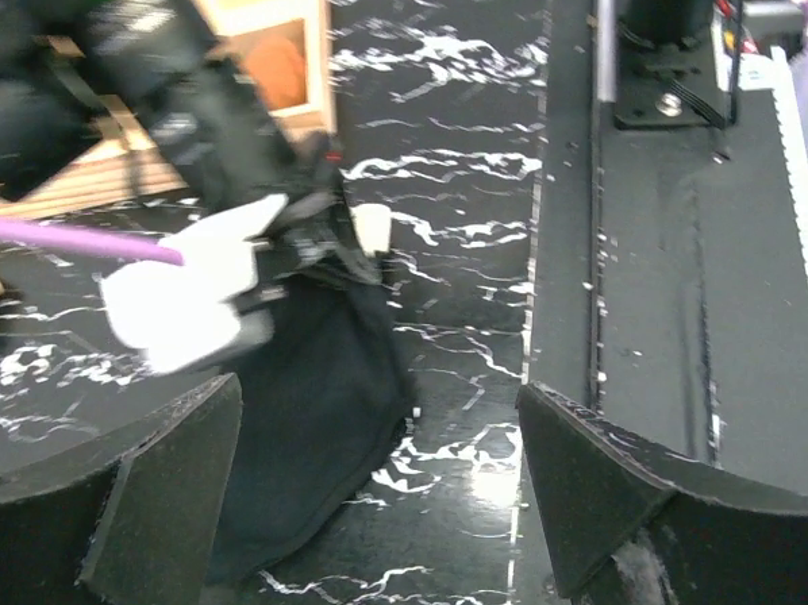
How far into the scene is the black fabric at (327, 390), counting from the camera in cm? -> 34.0 centimetres
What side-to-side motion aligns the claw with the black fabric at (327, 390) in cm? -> left 3.8 centimetres
